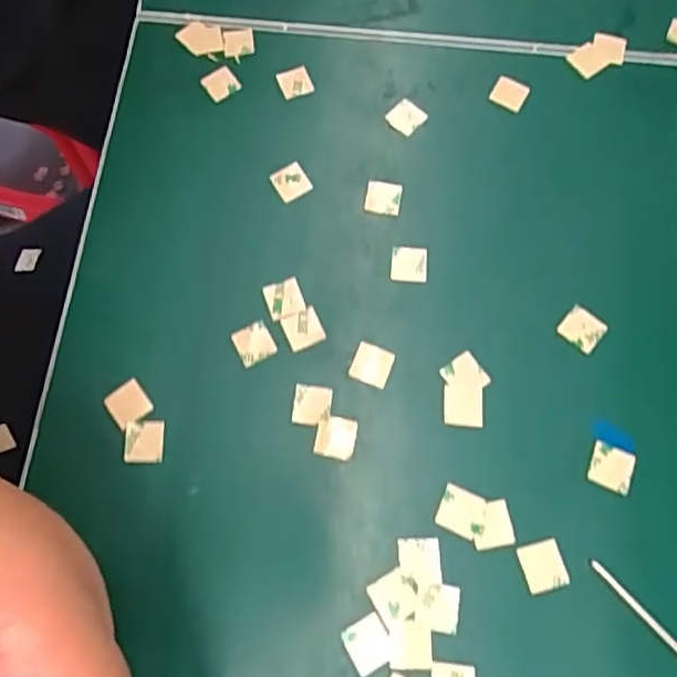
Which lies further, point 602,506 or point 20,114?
point 20,114

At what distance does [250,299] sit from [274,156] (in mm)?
71

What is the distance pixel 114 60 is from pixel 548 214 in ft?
1.38

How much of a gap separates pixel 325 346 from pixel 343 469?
50 mm

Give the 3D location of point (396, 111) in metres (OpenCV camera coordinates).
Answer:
(0.028, -0.110, 0.318)

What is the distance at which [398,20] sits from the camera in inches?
13.14

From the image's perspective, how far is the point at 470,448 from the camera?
28.3cm

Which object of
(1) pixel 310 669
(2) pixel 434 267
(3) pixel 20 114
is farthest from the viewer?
(3) pixel 20 114

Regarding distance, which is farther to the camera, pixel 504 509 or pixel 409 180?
pixel 409 180

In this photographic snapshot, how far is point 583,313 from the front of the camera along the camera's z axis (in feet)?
0.98

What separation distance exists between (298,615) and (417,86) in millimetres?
238

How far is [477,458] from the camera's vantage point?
0.28 metres

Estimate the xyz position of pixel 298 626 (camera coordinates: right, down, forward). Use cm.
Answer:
(-1.6, 10.5, 26.6)

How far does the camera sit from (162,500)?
27.2 centimetres

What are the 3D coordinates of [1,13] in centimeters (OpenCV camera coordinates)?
(-29.6, -28.5, 54.1)

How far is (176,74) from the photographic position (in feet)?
1.06

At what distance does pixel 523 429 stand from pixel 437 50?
0.612 feet

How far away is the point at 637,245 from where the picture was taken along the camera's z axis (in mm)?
307

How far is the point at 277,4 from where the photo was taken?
32.6 cm

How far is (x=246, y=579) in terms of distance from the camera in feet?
0.88

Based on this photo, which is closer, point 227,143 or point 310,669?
point 310,669

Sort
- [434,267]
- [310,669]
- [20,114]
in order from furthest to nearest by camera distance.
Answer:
[20,114], [434,267], [310,669]

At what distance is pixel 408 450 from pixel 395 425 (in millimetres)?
11
